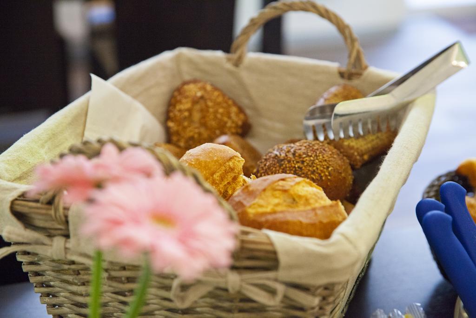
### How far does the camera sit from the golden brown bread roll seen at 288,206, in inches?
26.6 in from the camera.

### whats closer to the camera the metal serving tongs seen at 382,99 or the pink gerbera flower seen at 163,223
That would be the pink gerbera flower.

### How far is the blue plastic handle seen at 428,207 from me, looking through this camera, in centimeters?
Estimated at 68.6 cm.

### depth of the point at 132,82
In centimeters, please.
I'd say 97.0 cm.

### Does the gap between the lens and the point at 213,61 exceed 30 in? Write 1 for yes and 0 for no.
1

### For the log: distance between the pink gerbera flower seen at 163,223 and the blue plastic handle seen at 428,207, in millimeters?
Estimated: 294 mm.

